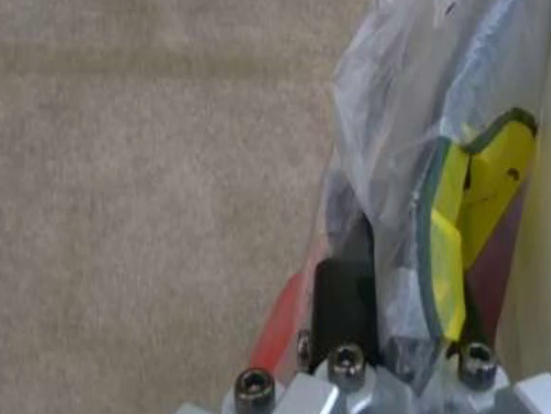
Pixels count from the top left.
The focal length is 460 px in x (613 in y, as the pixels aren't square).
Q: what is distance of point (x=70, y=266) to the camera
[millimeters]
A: Approximately 513 mm
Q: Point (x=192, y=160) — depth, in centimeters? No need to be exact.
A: Approximately 61 cm
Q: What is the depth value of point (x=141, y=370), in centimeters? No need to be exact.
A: Approximately 47 cm
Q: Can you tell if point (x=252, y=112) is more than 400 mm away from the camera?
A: Yes
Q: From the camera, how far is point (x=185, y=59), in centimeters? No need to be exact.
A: Approximately 69 cm
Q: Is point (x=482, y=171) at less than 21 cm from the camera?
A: Yes
